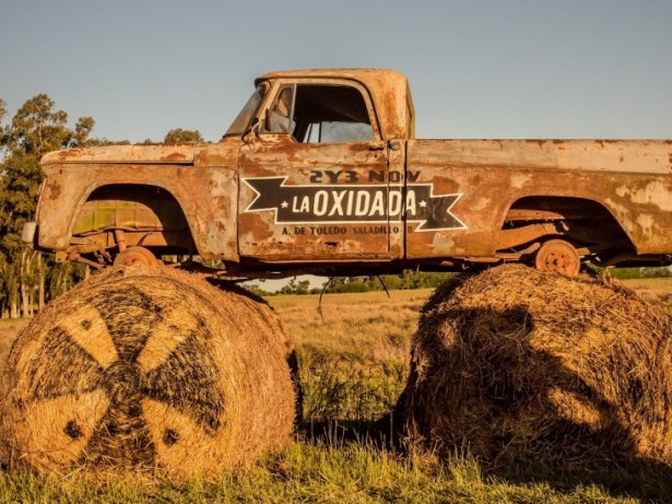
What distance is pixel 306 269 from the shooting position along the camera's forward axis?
6.97 meters

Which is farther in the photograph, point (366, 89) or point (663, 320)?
point (366, 89)

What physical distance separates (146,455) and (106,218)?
2201 millimetres

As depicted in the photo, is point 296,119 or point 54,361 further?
point 296,119

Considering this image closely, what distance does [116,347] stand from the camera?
575cm

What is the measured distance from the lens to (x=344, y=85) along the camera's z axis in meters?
7.01

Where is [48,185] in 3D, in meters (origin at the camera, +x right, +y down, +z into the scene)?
(-2.22, -0.52, 6.65)

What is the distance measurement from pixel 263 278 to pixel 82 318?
181 centimetres

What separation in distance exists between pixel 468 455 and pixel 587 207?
224 centimetres

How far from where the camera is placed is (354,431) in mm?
6878

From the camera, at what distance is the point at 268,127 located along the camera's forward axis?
270 inches

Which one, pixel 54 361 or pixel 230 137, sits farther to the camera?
pixel 230 137

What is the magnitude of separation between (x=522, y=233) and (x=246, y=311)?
2.27 meters

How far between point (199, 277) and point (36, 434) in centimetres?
168

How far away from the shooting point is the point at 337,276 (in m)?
7.47

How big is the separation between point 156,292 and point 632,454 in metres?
3.38

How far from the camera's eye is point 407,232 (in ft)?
20.9

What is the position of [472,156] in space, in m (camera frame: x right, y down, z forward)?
(1.02, -0.71, 6.33)

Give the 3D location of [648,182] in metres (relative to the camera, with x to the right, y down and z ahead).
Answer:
(2.33, -0.52, 6.24)

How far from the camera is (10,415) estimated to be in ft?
19.0

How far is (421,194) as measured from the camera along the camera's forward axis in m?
6.35
